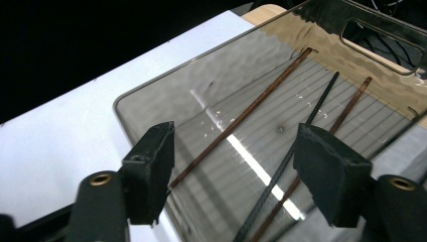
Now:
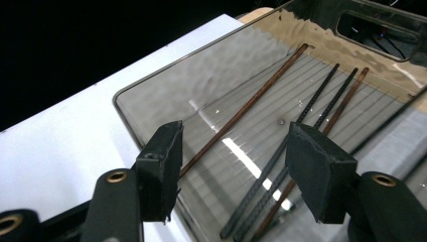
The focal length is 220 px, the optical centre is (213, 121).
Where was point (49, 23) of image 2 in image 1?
[48, 15]
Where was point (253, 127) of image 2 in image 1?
[252, 133]
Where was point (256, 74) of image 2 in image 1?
[258, 77]
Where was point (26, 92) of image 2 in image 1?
[25, 84]
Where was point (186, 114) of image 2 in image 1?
[186, 116]
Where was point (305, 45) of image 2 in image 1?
[309, 49]
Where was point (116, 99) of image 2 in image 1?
[117, 104]
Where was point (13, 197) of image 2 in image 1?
[13, 193]
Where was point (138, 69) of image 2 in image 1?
[139, 65]
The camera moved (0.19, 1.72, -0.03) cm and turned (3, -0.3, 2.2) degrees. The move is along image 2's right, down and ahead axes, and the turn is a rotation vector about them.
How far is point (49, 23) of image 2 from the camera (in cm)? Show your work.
Match in image 1: (48, 15)
Lens distortion: small
With the camera's turn undone = (48, 15) rotated by (-3, 0.3, -2.2) degrees = (50, 35)
Disparity in y = 35 - 23 = 12 px
Pixels from centre = 35 - 121 = -86 px
Depth = (focal length * move down - pixels from centre * move ahead) / disparity = (220 * 1.72 - (-86) * (-0.03)) / 12 = (378.4 - 2.58) / 12 = 375.82 / 12 = 31.3 cm
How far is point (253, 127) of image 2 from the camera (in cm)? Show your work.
Match in image 1: (252, 133)
Lens distortion: small
With the camera's turn undone = (252, 133) rotated by (-3, 0.3, -2.2) degrees = (254, 143)
Disparity in y = 143 - 127 = 16 px
Pixels from centre = 143 - 121 = 22 px
Depth = (focal length * move down - pixels from centre * move ahead) / disparity = (220 * 1.72 - 22 * (-0.03)) / 16 = (378.4 - (-0.66)) / 16 = 379.06 / 16 = 23.7 cm
